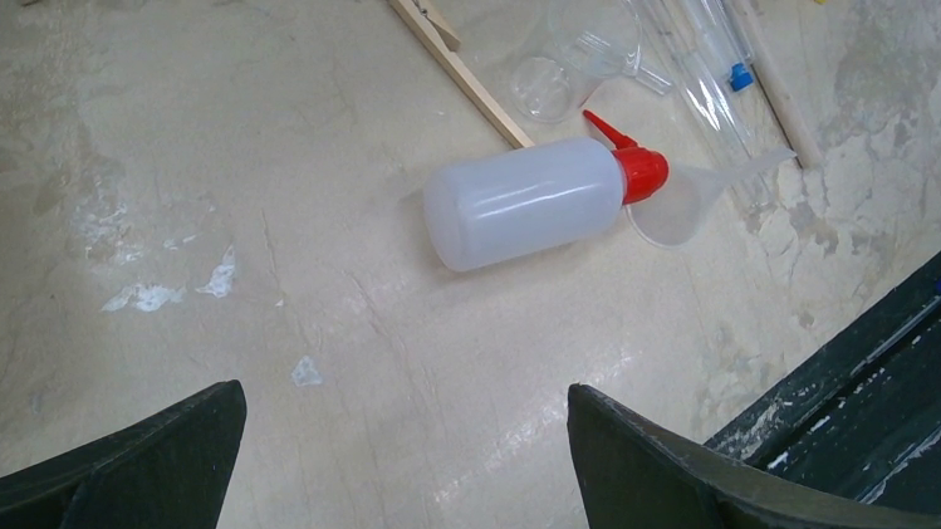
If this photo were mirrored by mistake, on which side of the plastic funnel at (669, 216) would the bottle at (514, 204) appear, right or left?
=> Right.
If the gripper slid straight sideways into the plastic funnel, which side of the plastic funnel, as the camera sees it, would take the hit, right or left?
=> Left.
